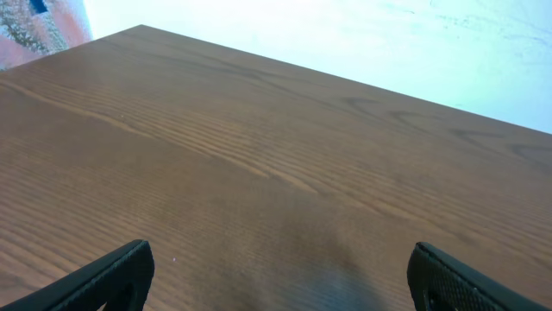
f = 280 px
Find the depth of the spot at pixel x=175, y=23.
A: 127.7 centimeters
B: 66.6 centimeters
B
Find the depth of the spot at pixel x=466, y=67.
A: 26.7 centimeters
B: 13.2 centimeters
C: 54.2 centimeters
C
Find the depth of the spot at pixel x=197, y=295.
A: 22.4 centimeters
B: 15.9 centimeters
A
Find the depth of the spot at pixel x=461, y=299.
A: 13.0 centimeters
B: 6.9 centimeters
B
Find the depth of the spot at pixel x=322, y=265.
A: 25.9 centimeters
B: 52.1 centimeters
A
